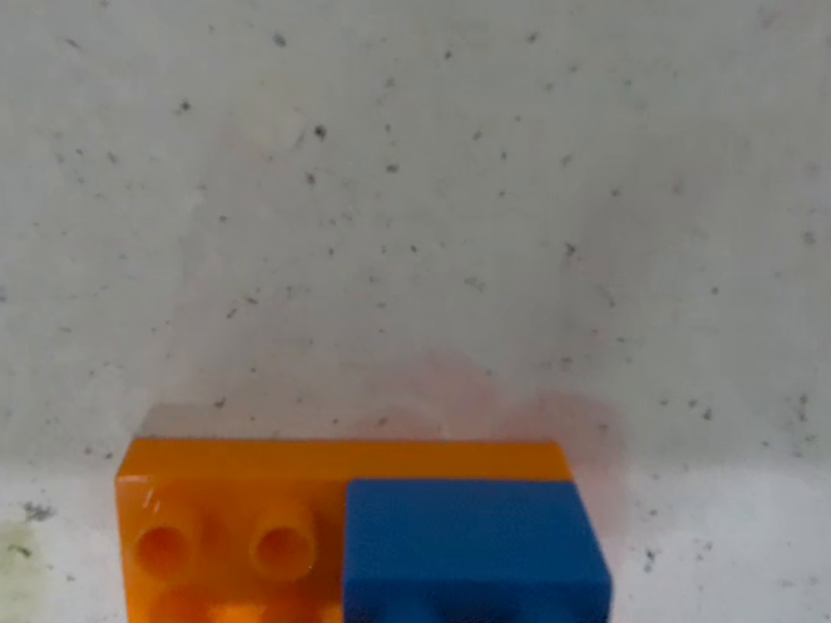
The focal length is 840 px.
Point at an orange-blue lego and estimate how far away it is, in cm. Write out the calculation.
Location: (473, 550)
Endpoints: (345, 554), (602, 554)
Apparent size = 602 - 345 = 257 px
True size ≈ 3.1 cm
Distance from the camera = focal length · true size / apparent size = 840 · 3.1 / 257 = 10.1 cm
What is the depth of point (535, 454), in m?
0.12
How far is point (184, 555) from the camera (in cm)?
11.4
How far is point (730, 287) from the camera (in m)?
0.12
